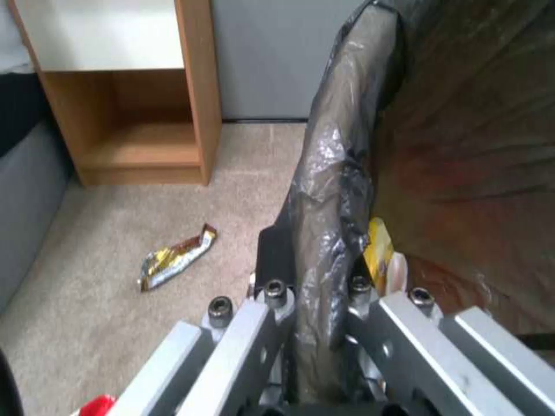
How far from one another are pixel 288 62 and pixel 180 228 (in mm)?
569

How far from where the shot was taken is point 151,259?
637 mm

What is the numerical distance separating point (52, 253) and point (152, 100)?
529 millimetres

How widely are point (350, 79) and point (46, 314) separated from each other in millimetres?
732

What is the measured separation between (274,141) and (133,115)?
50.7 cm

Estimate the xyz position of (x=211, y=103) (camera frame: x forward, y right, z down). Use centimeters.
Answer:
(91.1, -20.6, -26.2)

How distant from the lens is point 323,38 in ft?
3.084

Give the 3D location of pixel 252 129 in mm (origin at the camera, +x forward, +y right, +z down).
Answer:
(1071, -83, -232)

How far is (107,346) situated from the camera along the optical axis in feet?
1.817

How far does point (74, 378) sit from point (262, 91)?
2.745ft

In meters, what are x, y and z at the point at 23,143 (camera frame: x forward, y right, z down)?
(0.680, -0.611, -0.124)

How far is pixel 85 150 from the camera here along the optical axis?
33.17 inches

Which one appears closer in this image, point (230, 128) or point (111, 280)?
point (111, 280)

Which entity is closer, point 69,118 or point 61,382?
point 61,382

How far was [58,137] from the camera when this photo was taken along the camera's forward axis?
816 mm

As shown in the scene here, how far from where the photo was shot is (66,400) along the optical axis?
1.634 feet

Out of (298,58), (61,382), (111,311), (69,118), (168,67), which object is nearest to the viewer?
(61,382)

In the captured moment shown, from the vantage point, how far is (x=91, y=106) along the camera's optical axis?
2.838ft

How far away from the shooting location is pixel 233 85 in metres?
1.032

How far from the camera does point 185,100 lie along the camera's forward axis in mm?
1046

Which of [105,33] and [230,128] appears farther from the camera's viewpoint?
[230,128]

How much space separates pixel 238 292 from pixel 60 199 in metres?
0.583

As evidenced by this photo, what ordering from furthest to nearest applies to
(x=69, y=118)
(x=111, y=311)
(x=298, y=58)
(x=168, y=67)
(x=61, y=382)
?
1. (x=298, y=58)
2. (x=69, y=118)
3. (x=168, y=67)
4. (x=111, y=311)
5. (x=61, y=382)
